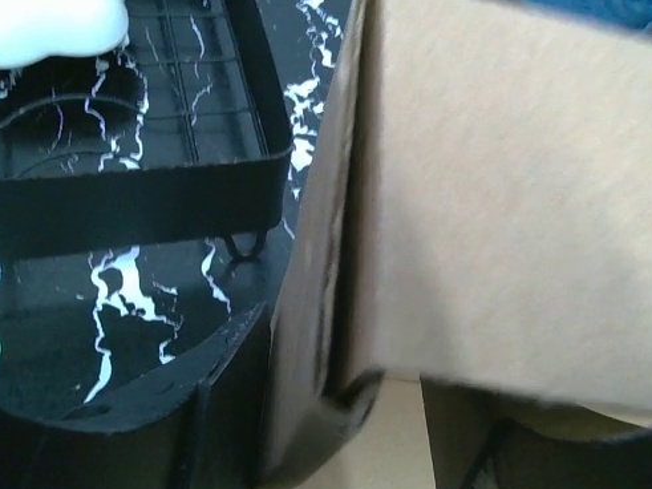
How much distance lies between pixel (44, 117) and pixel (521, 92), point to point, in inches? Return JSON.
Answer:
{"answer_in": 10.4}
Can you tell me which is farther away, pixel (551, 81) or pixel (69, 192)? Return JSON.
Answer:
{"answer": "pixel (69, 192)"}
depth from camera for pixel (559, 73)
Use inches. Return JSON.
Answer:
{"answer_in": 2.7}
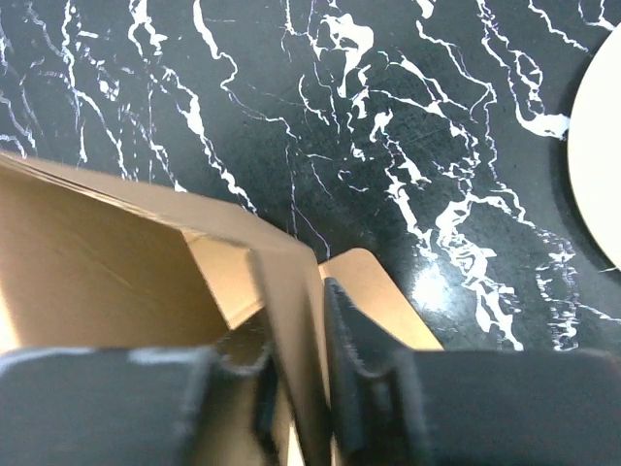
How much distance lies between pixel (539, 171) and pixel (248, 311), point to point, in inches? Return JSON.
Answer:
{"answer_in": 8.3}
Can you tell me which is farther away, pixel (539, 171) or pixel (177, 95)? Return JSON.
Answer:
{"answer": "pixel (177, 95)"}
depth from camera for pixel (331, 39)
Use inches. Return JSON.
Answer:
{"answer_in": 10.2}
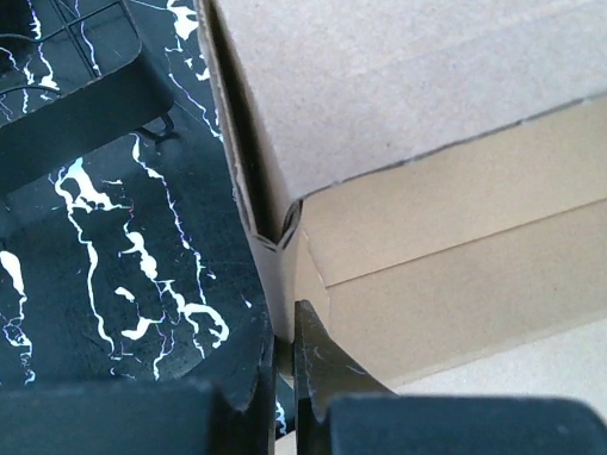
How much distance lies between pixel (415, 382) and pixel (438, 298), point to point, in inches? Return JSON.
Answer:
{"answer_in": 1.8}
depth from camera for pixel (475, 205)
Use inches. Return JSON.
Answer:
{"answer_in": 9.1}
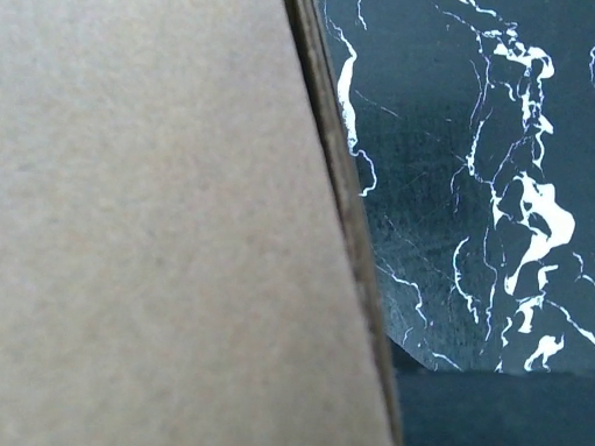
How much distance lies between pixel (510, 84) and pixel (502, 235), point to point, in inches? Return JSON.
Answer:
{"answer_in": 2.9}
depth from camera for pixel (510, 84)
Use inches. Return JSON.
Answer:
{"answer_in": 8.6}
